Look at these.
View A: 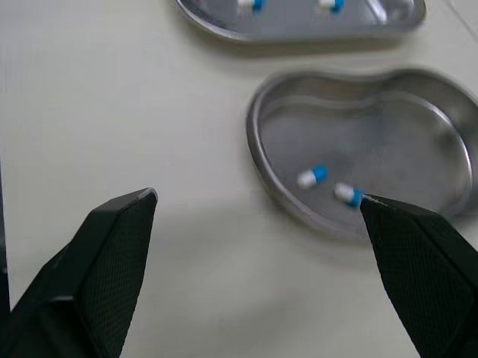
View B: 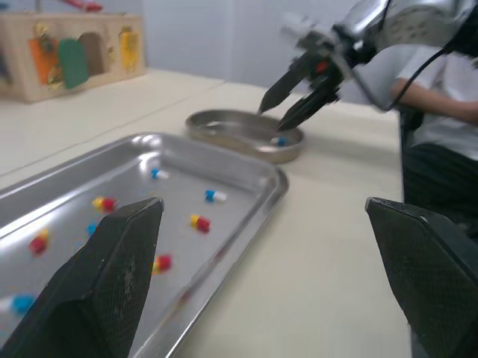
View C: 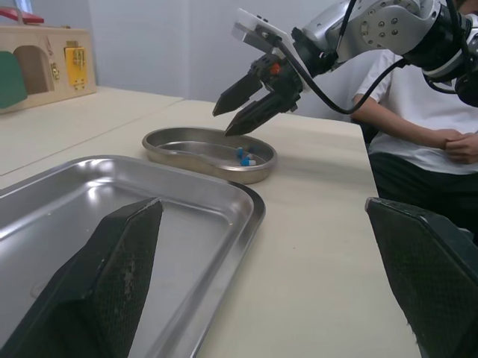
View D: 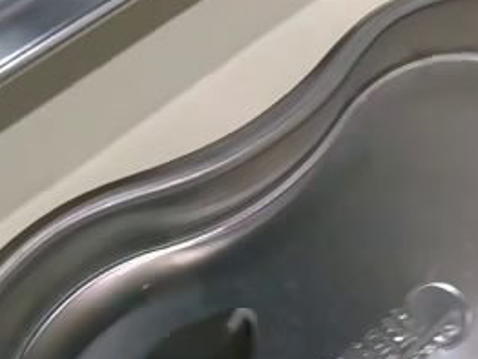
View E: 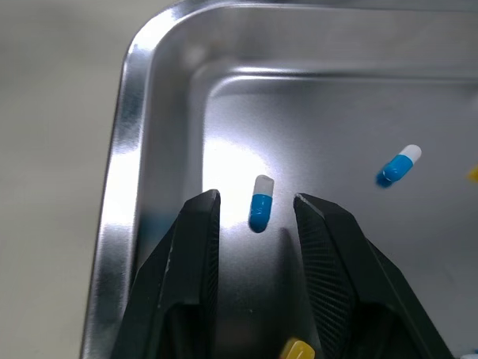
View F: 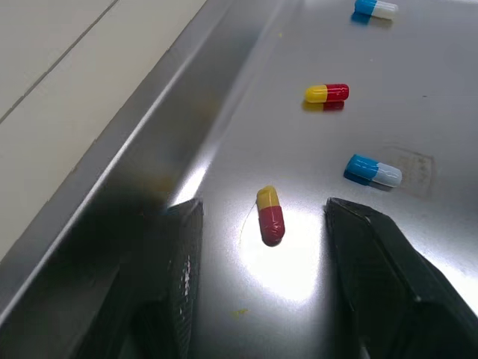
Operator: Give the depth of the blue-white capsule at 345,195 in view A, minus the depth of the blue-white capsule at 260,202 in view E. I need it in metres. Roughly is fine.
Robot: 0.05 meters
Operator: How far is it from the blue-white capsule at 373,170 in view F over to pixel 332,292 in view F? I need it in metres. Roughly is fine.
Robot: Approx. 0.04 meters
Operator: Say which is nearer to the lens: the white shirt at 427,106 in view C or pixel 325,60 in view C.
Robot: Pixel 325,60 in view C
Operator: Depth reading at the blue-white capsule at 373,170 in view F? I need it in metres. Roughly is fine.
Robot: Approx. 0.10 meters
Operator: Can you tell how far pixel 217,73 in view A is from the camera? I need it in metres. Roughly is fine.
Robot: Approx. 0.19 meters
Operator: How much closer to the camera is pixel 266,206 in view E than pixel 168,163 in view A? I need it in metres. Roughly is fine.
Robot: 0.04 meters
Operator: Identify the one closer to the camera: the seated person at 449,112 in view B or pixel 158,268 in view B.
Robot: Pixel 158,268 in view B
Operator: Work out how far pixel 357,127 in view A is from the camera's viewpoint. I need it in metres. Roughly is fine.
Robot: Approx. 0.20 meters
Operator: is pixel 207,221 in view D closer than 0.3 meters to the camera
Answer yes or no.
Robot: Yes
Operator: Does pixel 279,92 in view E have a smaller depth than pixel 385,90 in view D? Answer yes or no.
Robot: Yes
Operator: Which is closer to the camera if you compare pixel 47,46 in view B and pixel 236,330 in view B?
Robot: Pixel 236,330 in view B
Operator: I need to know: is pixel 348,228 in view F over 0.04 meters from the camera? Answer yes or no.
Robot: Yes
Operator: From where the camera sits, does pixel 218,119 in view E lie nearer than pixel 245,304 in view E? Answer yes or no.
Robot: No
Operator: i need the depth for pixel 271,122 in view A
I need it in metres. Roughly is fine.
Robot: Approx. 0.19 meters
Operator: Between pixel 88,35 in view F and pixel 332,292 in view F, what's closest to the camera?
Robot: Pixel 332,292 in view F
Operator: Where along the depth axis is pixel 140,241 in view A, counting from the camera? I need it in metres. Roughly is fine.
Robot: Approx. 0.08 meters
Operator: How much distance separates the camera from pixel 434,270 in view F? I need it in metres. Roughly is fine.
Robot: Approx. 0.06 meters
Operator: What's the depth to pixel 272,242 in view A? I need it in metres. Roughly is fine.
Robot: Approx. 0.16 meters
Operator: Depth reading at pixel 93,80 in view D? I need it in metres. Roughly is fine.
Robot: Approx. 0.17 meters
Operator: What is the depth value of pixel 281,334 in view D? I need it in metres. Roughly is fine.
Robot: Approx. 0.15 meters
